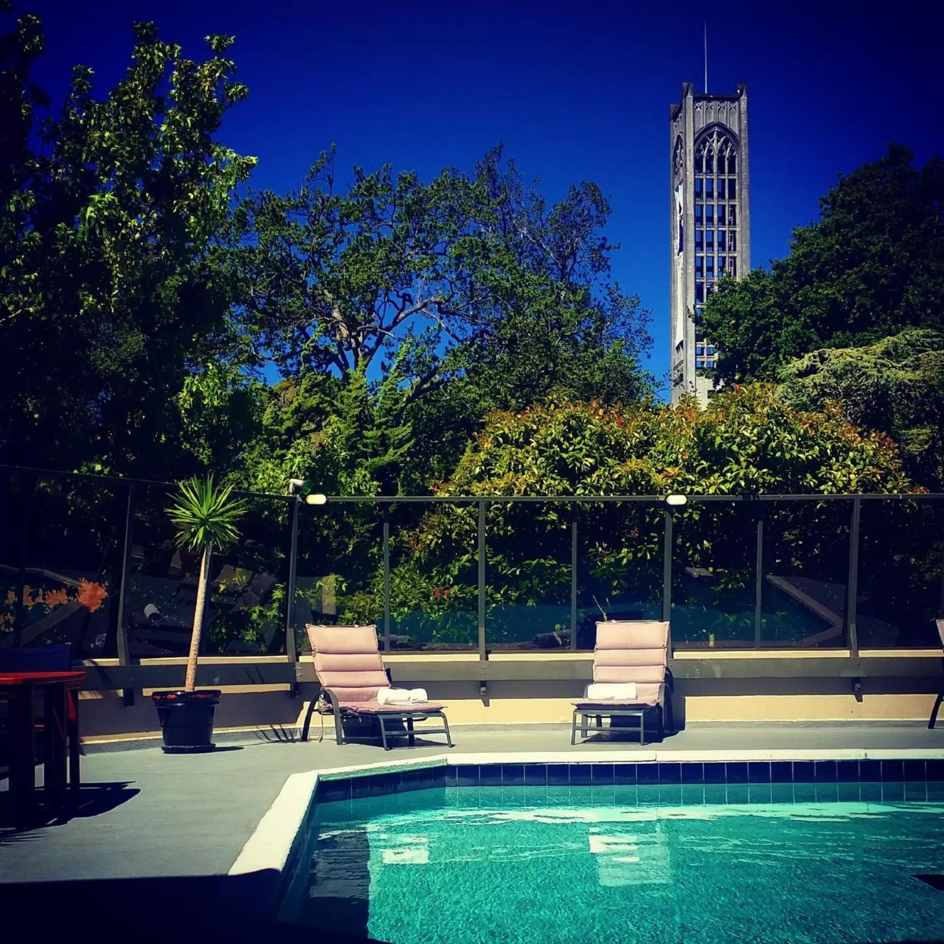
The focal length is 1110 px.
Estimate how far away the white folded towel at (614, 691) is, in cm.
896.9
